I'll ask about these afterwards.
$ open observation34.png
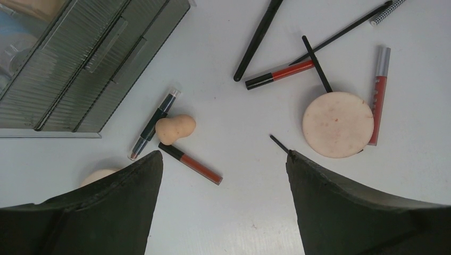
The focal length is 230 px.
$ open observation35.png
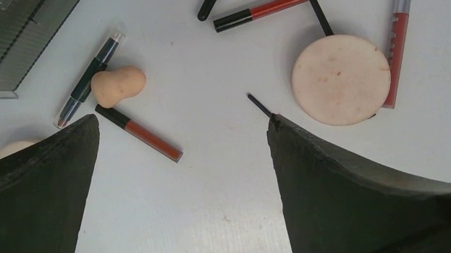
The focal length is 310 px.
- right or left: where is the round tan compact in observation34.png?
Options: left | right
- right
